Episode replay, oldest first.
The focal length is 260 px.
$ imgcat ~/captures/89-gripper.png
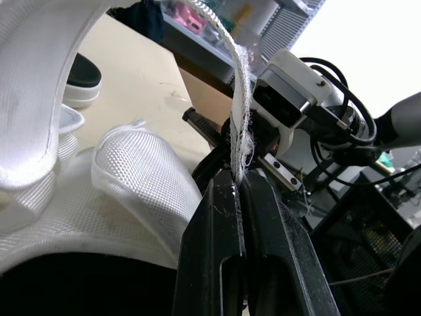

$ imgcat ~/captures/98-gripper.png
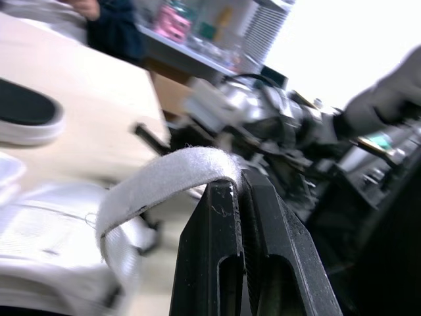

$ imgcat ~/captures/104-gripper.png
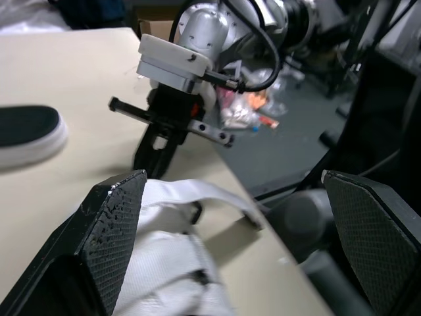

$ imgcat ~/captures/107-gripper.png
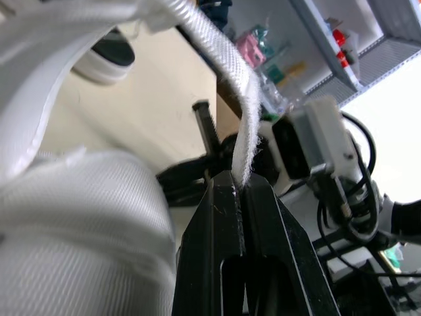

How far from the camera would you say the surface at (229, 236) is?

6.0 centimeters

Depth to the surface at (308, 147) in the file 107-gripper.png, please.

15.8 centimeters

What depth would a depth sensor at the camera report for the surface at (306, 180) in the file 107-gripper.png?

17.2 centimeters

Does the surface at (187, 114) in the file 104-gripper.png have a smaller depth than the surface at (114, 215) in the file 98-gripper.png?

No

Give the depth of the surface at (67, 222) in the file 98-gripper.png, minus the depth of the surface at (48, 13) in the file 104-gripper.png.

-69.3 centimeters

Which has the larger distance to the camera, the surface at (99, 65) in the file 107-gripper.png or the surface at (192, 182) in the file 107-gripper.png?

The surface at (99, 65) in the file 107-gripper.png

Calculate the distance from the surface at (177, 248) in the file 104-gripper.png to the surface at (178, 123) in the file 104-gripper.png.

11.7 centimeters

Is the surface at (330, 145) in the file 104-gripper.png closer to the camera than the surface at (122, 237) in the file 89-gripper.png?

No

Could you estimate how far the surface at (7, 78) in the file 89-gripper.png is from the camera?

7.8 centimeters

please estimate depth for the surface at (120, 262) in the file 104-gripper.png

7.5 centimeters

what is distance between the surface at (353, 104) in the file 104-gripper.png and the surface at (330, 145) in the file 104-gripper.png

14.7 centimeters

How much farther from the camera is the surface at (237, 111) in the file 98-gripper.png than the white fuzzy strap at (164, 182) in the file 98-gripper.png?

14.2 centimeters

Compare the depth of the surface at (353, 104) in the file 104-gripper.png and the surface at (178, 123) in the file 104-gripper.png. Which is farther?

The surface at (353, 104) in the file 104-gripper.png

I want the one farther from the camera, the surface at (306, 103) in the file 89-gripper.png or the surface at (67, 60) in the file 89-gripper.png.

The surface at (306, 103) in the file 89-gripper.png

